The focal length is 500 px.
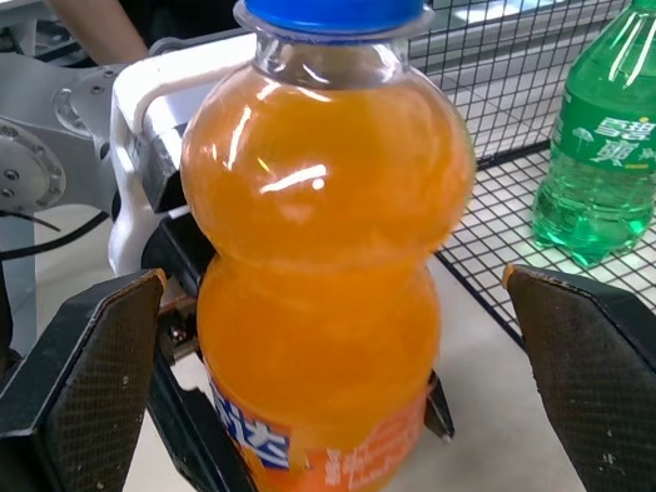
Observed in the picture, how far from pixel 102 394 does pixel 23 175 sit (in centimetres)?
17.2

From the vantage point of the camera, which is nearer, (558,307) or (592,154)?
(558,307)

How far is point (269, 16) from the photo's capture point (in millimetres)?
71

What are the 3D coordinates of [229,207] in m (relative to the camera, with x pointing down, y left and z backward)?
(-0.007, 0.017, -0.087)

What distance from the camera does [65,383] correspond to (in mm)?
60

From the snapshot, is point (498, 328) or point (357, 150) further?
point (498, 328)

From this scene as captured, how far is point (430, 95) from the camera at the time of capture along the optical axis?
0.086m

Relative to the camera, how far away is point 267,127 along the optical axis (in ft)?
0.266

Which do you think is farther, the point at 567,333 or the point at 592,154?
the point at 592,154

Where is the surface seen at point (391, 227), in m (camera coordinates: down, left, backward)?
(-0.003, -0.011, -0.085)

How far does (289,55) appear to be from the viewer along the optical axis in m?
0.076

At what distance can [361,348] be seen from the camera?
10.5cm

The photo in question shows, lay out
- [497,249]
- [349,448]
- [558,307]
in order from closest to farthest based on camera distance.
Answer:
1. [558,307]
2. [349,448]
3. [497,249]

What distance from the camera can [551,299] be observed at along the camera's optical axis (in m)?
0.090

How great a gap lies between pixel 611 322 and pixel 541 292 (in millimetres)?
19

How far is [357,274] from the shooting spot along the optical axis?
89 millimetres

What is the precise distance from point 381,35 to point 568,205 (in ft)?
0.821

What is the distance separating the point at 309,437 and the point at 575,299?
61 mm

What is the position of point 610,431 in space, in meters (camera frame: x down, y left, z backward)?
(0.027, -0.041, -0.073)

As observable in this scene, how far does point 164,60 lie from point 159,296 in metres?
0.068

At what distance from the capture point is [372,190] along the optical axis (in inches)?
3.18

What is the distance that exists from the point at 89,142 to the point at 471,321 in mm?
209

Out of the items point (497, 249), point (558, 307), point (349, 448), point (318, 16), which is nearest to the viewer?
point (318, 16)
